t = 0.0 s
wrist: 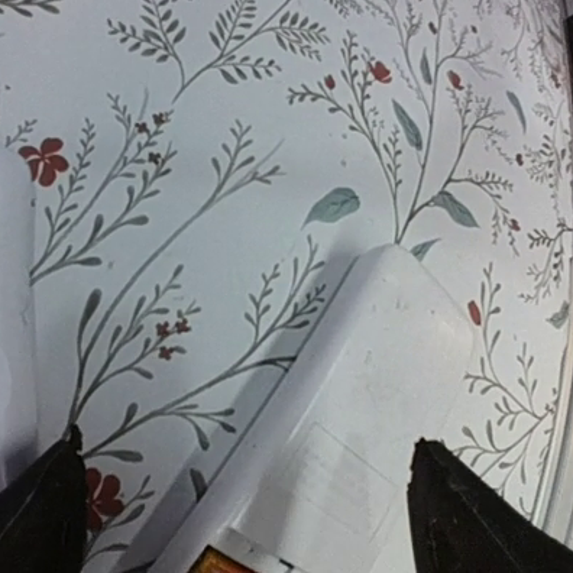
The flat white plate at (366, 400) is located 0.05 metres from the end effector's fingertips.
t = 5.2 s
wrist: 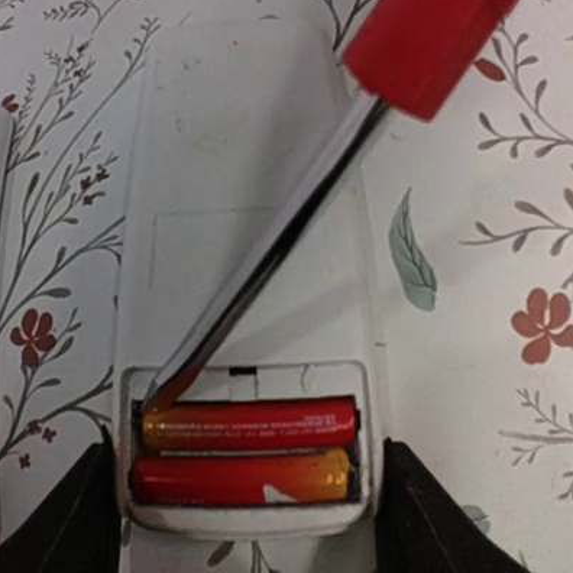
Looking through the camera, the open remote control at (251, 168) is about 0.11 metres away.
